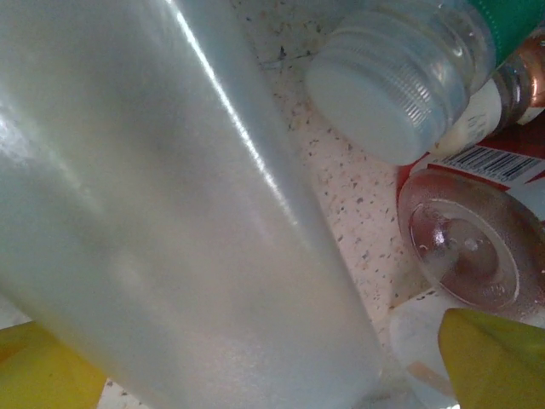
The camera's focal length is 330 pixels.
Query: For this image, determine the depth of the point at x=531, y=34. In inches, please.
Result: Approx. 4in.
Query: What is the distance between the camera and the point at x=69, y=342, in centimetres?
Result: Approx. 7cm.
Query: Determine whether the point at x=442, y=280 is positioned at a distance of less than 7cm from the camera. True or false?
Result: False.
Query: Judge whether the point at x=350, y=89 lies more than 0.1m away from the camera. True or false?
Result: False.
